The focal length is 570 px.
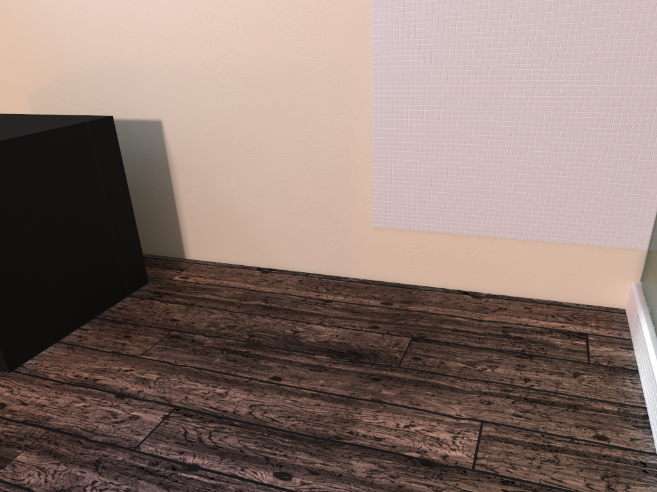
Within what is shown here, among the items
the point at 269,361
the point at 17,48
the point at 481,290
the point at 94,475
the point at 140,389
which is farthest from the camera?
the point at 17,48

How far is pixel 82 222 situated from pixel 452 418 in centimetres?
157

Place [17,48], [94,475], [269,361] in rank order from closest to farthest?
[94,475], [269,361], [17,48]

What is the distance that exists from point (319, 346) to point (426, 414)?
20.6 inches

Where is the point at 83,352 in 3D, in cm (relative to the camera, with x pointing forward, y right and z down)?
(211, -91, 31)

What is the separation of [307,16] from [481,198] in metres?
0.99

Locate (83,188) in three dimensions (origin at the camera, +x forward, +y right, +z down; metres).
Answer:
(2.21, -0.95, -0.31)

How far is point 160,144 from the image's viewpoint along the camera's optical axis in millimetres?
2679

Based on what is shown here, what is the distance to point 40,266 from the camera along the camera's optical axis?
81.2 inches

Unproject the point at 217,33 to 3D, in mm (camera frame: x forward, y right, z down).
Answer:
(2360, -462, -977)

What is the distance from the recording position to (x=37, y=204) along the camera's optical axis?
6.61 ft

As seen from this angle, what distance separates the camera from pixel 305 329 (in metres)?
2.21

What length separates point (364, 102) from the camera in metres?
2.26

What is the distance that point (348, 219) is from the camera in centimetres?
251

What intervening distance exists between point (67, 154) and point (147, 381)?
91 cm

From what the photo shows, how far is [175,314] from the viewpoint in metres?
2.36

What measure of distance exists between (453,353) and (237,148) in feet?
4.31

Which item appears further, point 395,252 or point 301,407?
point 395,252

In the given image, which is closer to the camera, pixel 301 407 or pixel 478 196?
pixel 301 407

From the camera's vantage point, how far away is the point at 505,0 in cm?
195

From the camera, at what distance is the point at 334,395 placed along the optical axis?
1816 mm

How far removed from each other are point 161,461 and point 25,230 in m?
0.98

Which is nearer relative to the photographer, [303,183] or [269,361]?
[269,361]
